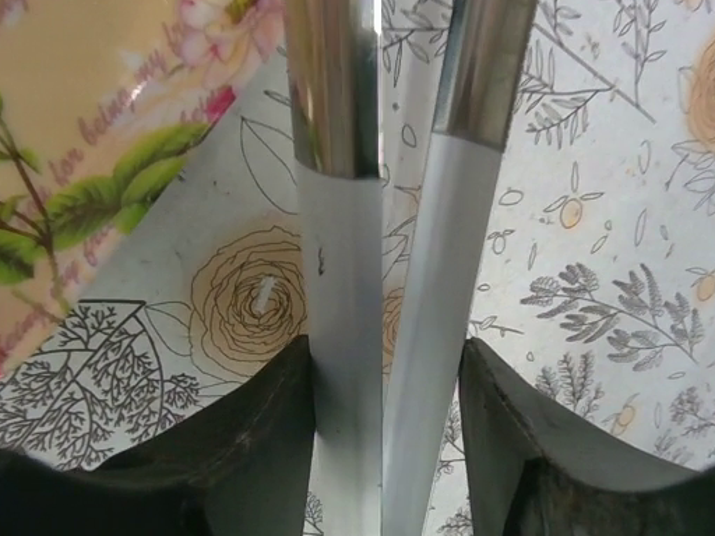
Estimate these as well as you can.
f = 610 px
Estimate, in the real 3D scene, the distance from the point at (175,18) to the point at (555,443). Use cm. No need to be exact. 10 centimetres.
the point at (581,124) vs the point at (257,151), which is further away The point at (581,124).
dist the point at (7,299) to the point at (348,173) in cm? No need to be exact. 7 centimetres.
